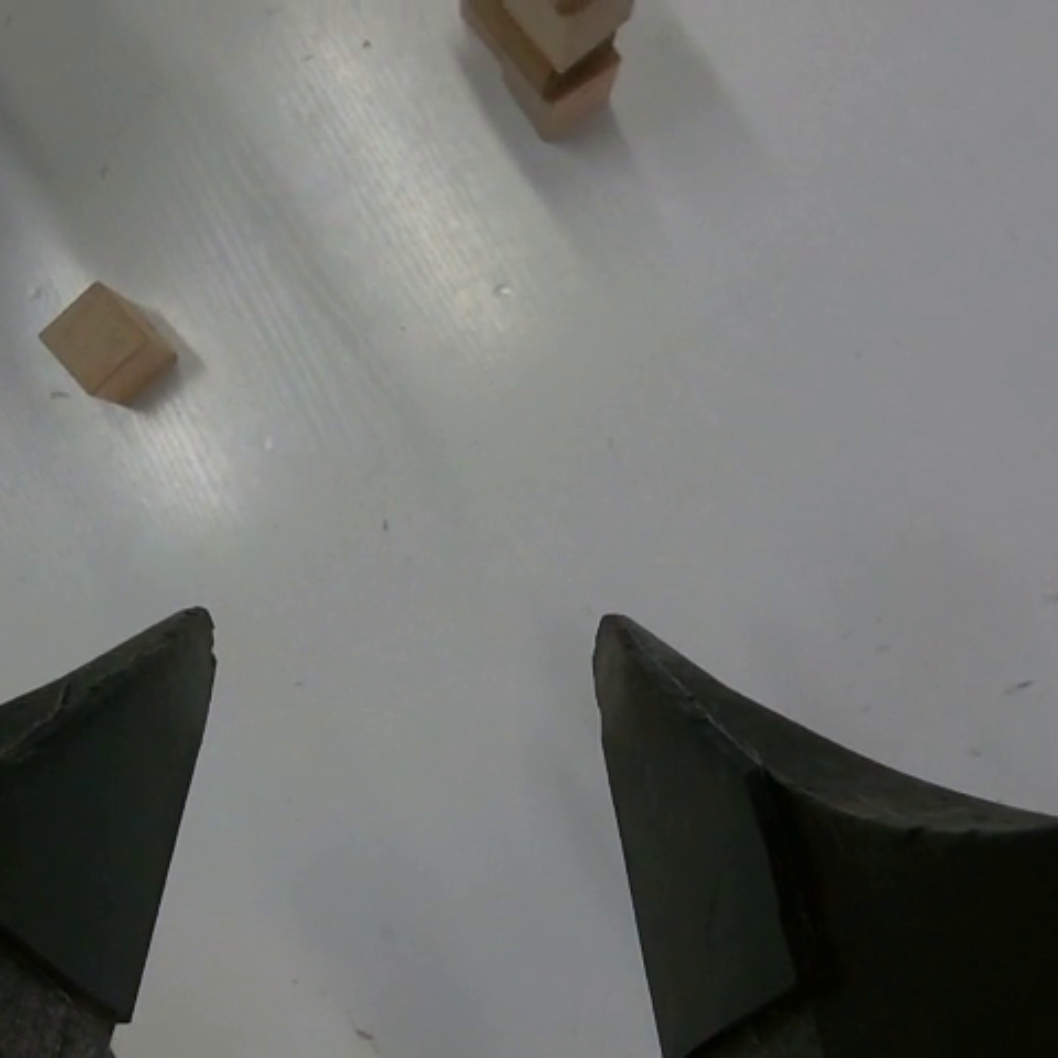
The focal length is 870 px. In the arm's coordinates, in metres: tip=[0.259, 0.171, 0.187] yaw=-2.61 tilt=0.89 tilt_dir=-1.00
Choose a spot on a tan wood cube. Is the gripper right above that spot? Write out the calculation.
Tan wood cube: at (574, 42)
Spot straight below the gripper: (449, 580)
Offset right in the picture ≈ 0.042 m
Offset up in the picture ≈ 0.169 m
Picture right, in the arm's axes = (cos(yaw), sin(yaw)) = (cos(-2.61), sin(-2.61)) = (-0.862, -0.507)
Picture up, in the arm's axes = (-sin(yaw), cos(yaw)) = (0.507, -0.862)
Move = offset right × picture right + offset up × picture up = 0.042 × (-0.862, -0.507) + 0.169 × (0.507, -0.862) = (0.049, -0.167) m
Goal = tip + move = (0.259, 0.171) + (0.049, -0.167) = (0.308, 0.004) m
Distance to move = √(0.049² + (-0.167)²) = 0.174 m
Lined up (within 0.02 m)? 0.174 ≥ 0.02, so no
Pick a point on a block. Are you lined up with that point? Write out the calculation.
Block: at (102, 340)
Spot straight below the gripper: (449, 580)
Offset right in the picture ≈ -0.122 m
Offset up in the picture ≈ 0.087 m
Picture right, in the arm's axes = (cos(yaw), sin(yaw)) = (cos(-2.61), sin(-2.61)) = (-0.862, -0.507)
Picture up, in the arm's axes = (-sin(yaw), cos(yaw)) = (0.507, -0.862)
Move = offset right × picture right + offset up × picture up = -0.122 × (-0.862, -0.507) + 0.087 × (0.507, -0.862) = (0.149, -0.013) m
Goal = tip + move = (0.259, 0.171) + (0.149, -0.013) = (0.408, 0.158) m
Distance to move = √(0.149² + (-0.013)²) = 0.150 m
Lined up (within 0.02 m)? 0.150 ≥ 0.02, so no
